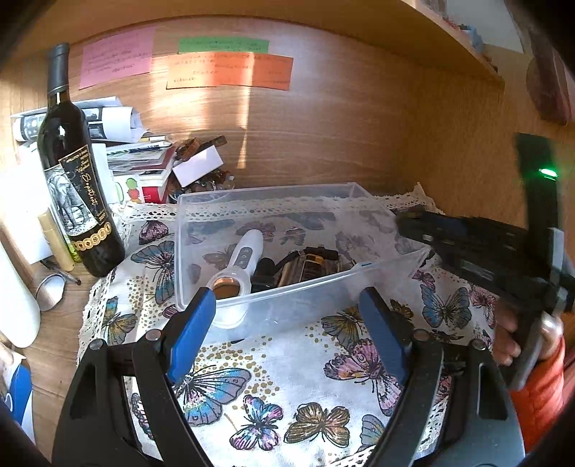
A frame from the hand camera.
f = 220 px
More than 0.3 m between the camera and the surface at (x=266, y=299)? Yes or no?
No.
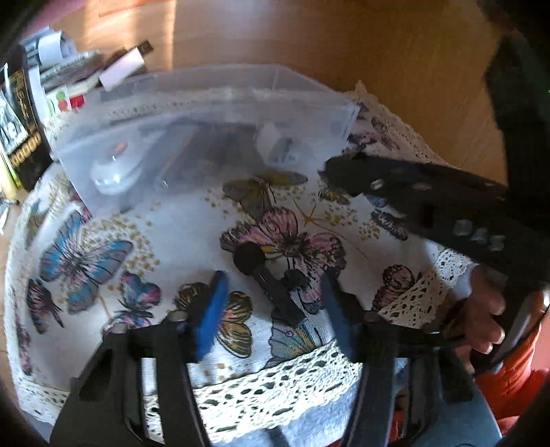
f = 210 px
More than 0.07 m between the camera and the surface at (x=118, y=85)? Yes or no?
Yes.
